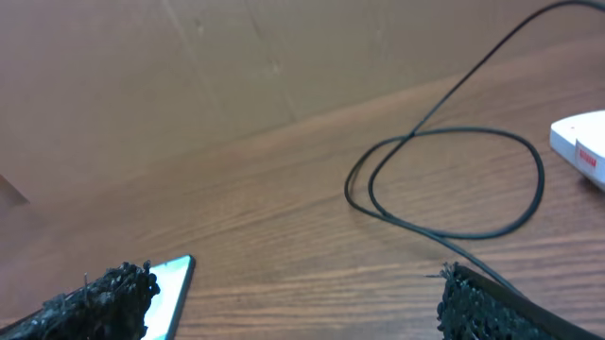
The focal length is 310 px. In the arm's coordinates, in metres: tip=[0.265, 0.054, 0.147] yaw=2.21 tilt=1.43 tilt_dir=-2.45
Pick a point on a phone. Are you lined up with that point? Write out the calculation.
Phone: pixel (173, 272)
Where the gripper would land if lowered straight down: below the image
Error right in the image: about -0.217 m
Error up in the image: about 0.172 m
Image right, in the arm's axes = (cos(yaw), sin(yaw)) = (cos(2.21), sin(2.21)) = (-0.597, 0.803)
Image up, in the arm's axes = (-sin(yaw), cos(yaw)) = (-0.803, -0.597)
Move = error right * image right + error up * image up = -0.217 * (-0.597, 0.803) + 0.172 * (-0.803, -0.597) = (-0.009, -0.277) m
Goal = tip + move = (0.265, 0.054) + (-0.009, -0.277) = (0.256, -0.223) m
Distance to move = sqrt((-0.009)^2 + (-0.277)^2) = 0.277 m
Lined up (within 0.02 m)? 0.277 >= 0.02, so no
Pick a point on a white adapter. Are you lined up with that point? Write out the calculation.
White adapter: pixel (582, 154)
Where the gripper would land if lowered straight down: below the image
Error right in the image: about 0.196 m
Error up in the image: about 0.150 m
Image right, in the arm's axes = (cos(yaw), sin(yaw)) = (cos(2.21), sin(2.21)) = (-0.597, 0.803)
Image up, in the arm's axes = (-sin(yaw), cos(yaw)) = (-0.803, -0.597)
Move = error right * image right + error up * image up = 0.196 * (-0.597, 0.803) + 0.150 * (-0.803, -0.597) = (-0.237, 0.068) m
Goal = tip + move = (0.265, 0.054) + (-0.237, 0.068) = (0.028, 0.122) m
Distance to move = sqrt((-0.237)^2 + 0.068^2) = 0.247 m
Lined up (within 0.02 m)? 0.247 >= 0.02, so no
